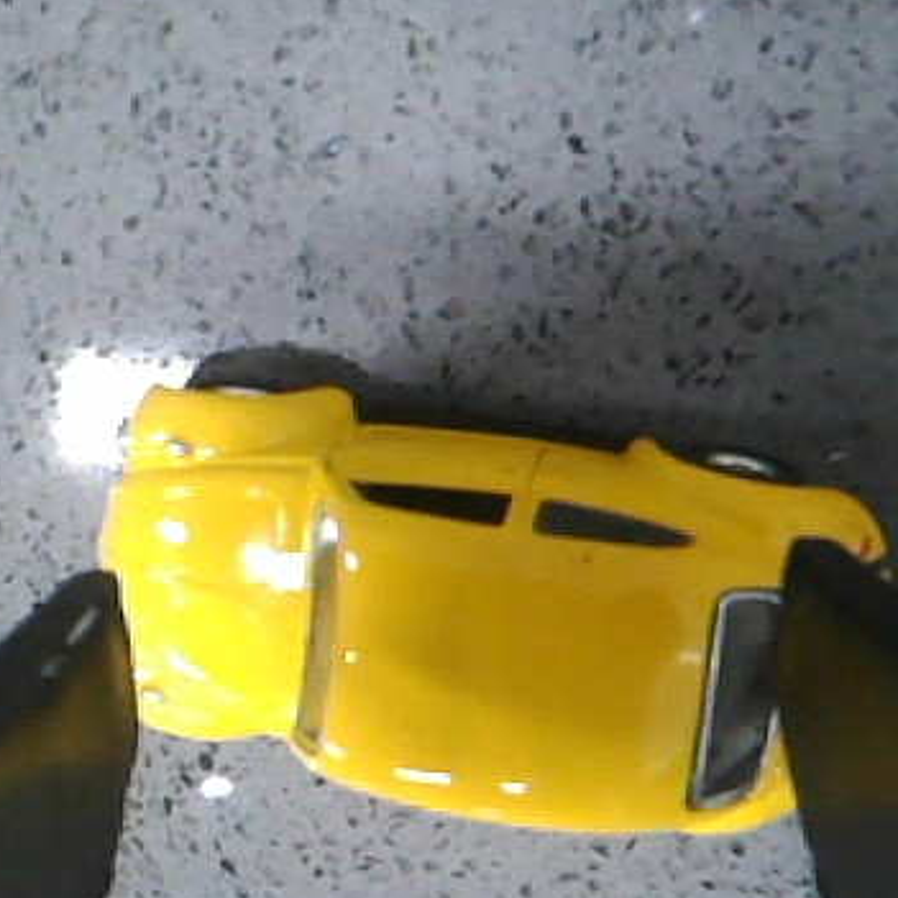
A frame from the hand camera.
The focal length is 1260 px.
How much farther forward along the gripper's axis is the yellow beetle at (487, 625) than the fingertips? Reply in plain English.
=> Along the tool axis, the yellow beetle at (487, 625) sits beyond the tool tip by 2.5 cm.
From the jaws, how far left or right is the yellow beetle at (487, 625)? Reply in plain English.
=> Compared with the fingertips, the yellow beetle at (487, 625) sits off to the side by 0.2 cm right.
